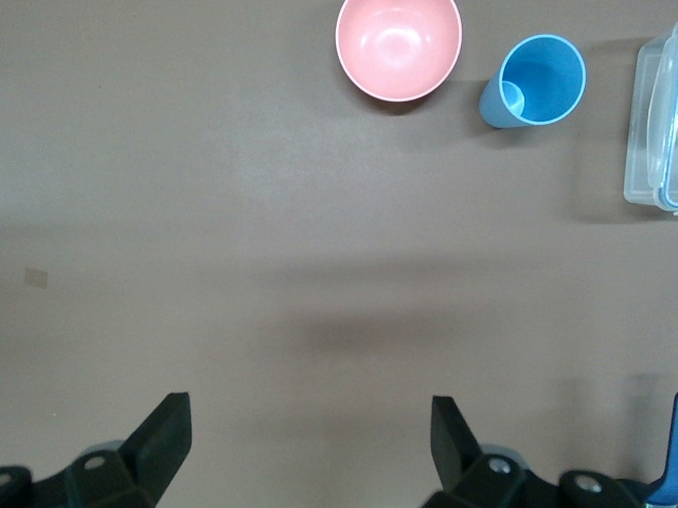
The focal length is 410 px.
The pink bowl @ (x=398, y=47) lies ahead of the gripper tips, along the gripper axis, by 0.34m.
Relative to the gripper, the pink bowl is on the right.
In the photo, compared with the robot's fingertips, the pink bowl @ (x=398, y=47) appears higher.
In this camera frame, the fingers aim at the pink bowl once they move up.
